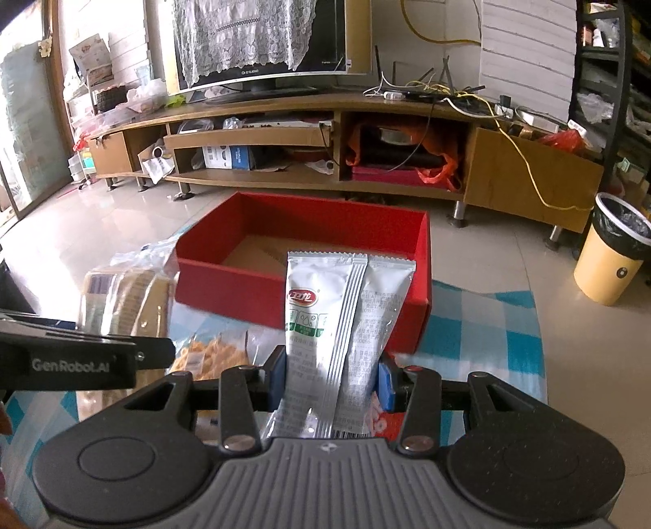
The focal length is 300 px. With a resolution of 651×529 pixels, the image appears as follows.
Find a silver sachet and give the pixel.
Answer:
(342, 317)

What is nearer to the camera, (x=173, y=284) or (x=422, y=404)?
(x=422, y=404)

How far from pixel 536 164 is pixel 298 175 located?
76.4 cm

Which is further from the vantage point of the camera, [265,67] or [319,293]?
[265,67]

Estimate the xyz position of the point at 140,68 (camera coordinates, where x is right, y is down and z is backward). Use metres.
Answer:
(-1.027, -1.167, -1.104)

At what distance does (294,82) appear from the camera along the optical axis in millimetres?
1039

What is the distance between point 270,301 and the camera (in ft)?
0.944

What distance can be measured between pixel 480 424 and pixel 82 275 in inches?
48.47

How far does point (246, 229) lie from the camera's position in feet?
1.492

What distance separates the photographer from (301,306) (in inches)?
5.67

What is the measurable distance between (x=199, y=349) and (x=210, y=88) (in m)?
1.405

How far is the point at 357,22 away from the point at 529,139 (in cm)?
65.2

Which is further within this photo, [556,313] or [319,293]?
[556,313]

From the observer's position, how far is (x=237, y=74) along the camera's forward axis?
93.3 cm

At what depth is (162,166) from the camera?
111.5cm

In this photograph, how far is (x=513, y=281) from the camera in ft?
2.446

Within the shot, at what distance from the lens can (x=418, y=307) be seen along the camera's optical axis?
0.800 feet

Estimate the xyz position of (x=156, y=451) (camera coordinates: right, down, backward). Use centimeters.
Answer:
(-3.5, 3.4, -4.7)

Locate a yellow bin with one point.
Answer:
[614,260]
